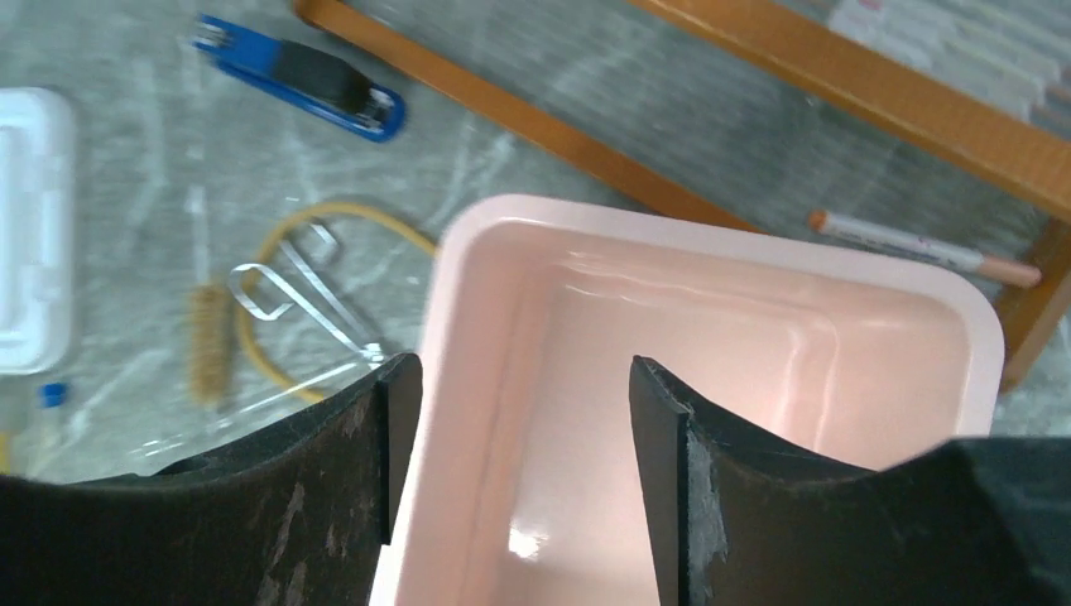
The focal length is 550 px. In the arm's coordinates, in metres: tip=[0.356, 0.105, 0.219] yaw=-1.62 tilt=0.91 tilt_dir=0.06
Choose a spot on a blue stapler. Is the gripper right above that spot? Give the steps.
Blue stapler: pixel (292, 70)
Spot straight below the gripper: (583, 341)
Offset right in the picture ~ -0.174 m
Offset up in the picture ~ 0.167 m
Picture right, in the arm's axes = (cos(yaw), sin(yaw)) = (cos(-1.62), sin(-1.62)) = (-0.049, -0.999)
Picture up, in the arm's axes = (-sin(yaw), cos(yaw)) = (0.999, -0.049)
Move = offset right * picture right + offset up * picture up = -0.174 * (-0.049, -0.999) + 0.167 * (0.999, -0.049) = (0.175, 0.166) m
Goal = tip + move = (0.356, 0.105) + (0.175, 0.166) = (0.531, 0.271) m
Length of the move = sqrt(0.175**2 + 0.166**2) = 0.241 m
Lined up (within 0.02 m)? 0.241 >= 0.02, so no
